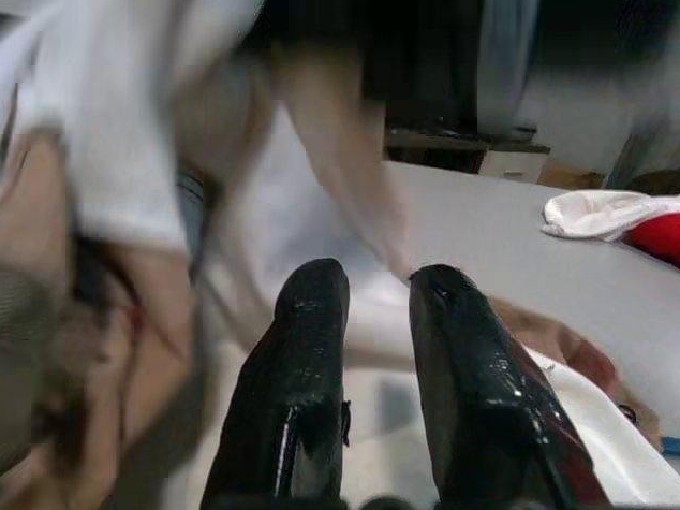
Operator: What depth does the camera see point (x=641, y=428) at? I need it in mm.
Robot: About 201 mm
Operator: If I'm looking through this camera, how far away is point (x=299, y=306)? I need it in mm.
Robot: About 75 mm
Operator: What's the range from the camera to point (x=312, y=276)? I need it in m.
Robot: About 0.085 m
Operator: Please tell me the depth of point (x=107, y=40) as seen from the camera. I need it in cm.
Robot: About 10.2 cm
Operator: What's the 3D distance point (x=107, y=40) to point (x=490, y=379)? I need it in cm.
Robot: About 10.9 cm
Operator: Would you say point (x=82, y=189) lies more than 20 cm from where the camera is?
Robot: No
